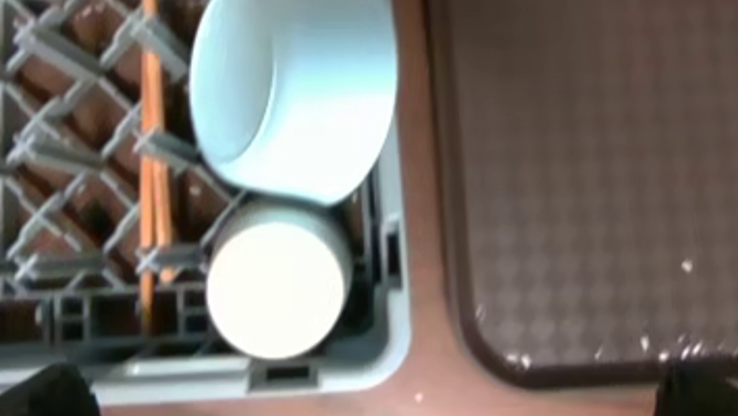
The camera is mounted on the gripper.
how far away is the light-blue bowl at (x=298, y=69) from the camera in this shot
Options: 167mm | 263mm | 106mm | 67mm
263mm
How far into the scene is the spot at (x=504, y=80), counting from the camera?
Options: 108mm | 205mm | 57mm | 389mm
389mm
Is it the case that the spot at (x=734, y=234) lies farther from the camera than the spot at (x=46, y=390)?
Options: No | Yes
Yes
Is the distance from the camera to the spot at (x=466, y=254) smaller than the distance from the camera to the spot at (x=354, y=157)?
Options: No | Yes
No
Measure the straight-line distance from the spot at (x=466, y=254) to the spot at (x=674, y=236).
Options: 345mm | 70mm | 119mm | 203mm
119mm
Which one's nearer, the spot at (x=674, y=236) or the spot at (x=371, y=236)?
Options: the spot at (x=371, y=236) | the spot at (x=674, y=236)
the spot at (x=371, y=236)
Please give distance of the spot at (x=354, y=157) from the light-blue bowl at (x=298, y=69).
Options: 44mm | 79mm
44mm
